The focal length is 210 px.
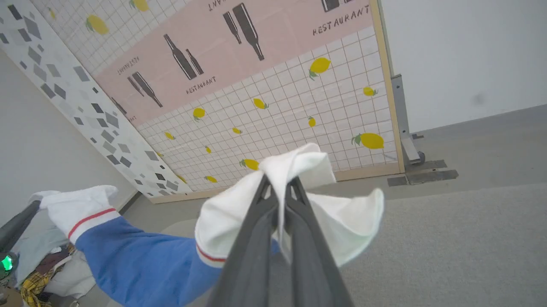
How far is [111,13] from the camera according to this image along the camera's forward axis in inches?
31.68

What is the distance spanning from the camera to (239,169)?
117.6cm

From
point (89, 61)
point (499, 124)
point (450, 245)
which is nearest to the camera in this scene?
point (450, 245)

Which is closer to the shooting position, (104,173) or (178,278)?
(178,278)

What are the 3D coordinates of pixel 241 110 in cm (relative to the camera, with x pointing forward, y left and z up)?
(93.2, 14.0, 18.4)

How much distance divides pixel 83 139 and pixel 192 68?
1.389 metres

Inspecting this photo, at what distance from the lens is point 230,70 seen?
0.831 m

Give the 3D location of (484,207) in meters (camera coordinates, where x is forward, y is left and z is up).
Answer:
(0.348, -0.361, -0.094)

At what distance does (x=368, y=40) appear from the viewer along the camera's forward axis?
2.134ft

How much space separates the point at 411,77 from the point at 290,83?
0.496 m

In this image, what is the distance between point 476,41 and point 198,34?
998 mm

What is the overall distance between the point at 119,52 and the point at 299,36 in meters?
0.797

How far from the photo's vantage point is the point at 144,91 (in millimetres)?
1004

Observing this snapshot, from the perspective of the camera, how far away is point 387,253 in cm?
35.0

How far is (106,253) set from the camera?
23.9 centimetres

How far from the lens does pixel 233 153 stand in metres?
1.109

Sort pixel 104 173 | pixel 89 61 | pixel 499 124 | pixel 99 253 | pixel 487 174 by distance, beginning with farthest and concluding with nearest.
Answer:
pixel 104 173 > pixel 89 61 > pixel 499 124 > pixel 487 174 > pixel 99 253

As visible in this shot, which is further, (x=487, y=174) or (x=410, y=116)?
(x=410, y=116)

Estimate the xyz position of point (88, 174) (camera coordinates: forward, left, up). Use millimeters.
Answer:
(1661, 1494, -181)

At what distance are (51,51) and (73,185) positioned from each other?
1.034 m

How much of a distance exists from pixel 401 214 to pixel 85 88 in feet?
4.943

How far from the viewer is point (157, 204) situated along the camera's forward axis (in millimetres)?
1721

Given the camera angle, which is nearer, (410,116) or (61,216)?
(61,216)
